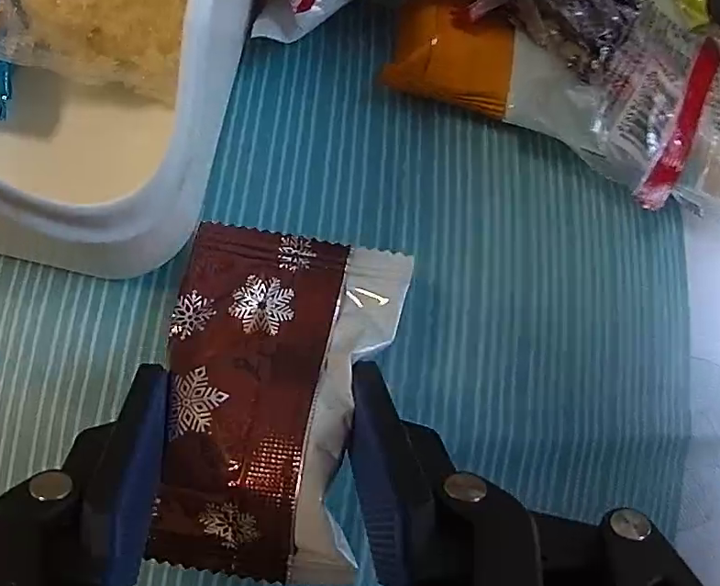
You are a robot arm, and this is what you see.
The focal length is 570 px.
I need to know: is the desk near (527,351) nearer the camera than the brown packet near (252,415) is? no
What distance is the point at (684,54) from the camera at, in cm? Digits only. 15.2
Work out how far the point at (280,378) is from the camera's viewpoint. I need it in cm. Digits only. 11.4
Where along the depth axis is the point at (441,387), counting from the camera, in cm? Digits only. 14.4
